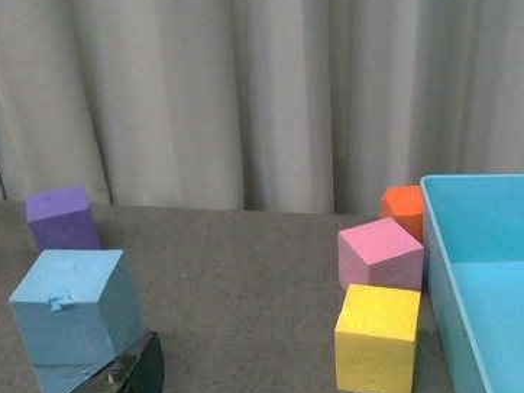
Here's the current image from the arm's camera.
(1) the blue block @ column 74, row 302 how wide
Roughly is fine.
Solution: I'd say 90 mm.
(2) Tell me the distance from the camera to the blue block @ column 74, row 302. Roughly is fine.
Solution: I'd estimate 377 mm.
